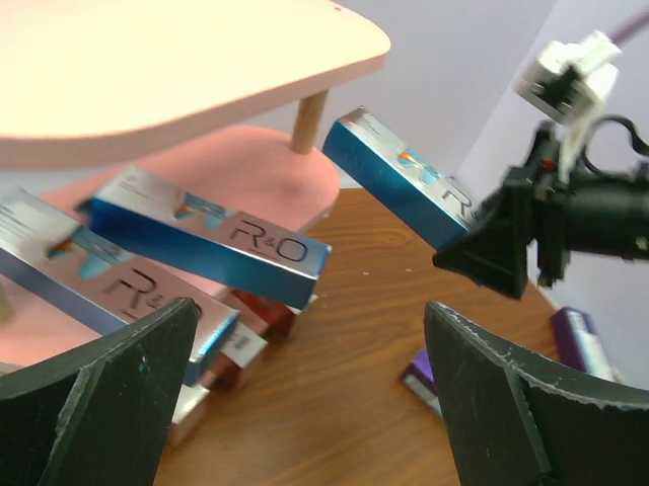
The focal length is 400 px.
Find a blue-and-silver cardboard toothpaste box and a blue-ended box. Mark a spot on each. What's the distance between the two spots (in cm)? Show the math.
Blue-and-silver cardboard toothpaste box: pixel (104, 286), depth ~ 25.2 cm
Blue-ended box: pixel (427, 199), depth ~ 32.0 cm
Difference in the image plane ~ 23.2 cm
Depth difference = 32.0 - 25.2 = 6.8 cm
Total distance = sqrt(difference in the image plane**2 + depth difference**2) = sqrt(23.2**2 + 6.8**2) = 24.2 cm
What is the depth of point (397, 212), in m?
0.344
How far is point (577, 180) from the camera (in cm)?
25.4
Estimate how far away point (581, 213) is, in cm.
24.9
